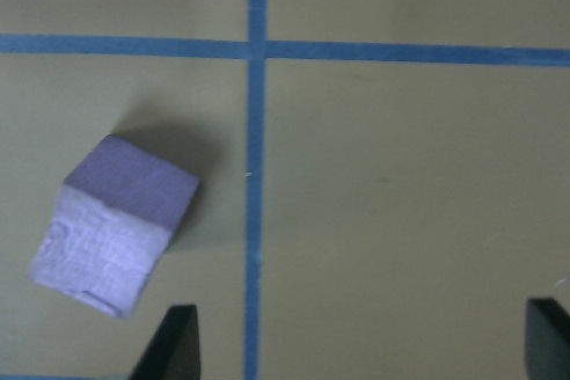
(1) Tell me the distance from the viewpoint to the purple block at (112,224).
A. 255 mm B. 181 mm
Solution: A
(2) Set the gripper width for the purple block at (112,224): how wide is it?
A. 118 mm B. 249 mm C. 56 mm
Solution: C
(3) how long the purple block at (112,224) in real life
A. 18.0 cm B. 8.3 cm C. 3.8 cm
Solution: B
